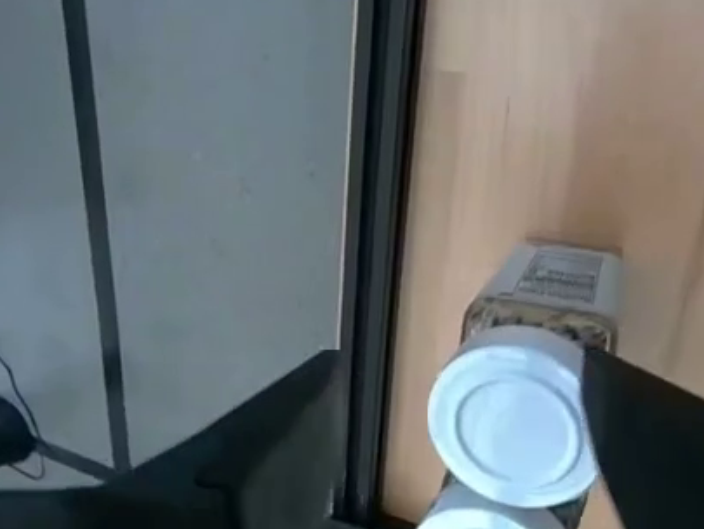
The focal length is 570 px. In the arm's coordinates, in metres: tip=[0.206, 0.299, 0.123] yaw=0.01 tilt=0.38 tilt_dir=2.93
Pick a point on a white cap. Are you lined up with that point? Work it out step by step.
White cap: at (508, 427)
Going straight down, the gripper lands at: (503, 330)
Error right in the picture ≈ 0.003 m
Error up in the picture ≈ -0.021 m
Picture right, in the arm's axes = (cos(yaw), sin(yaw)) = (cos(0.01), sin(0.01)) = (1.000, 0.010)
Picture up, in the arm's axes = (-sin(yaw), cos(yaw)) = (-0.010, 1.000)
Move = error right × picture right + error up × picture up = 0.003 × (1.000, 0.010) + (-0.021) × (-0.010, 1.000) = (0.003, -0.021) m
Goal = tip + move = (0.206, 0.299) + (0.003, -0.021) = (0.209, 0.278) m
Distance to move = √(0.003² + (-0.021)²) = 0.021 m
Lined up (within 0.02 m)? 0.021 ≥ 0.02, so no
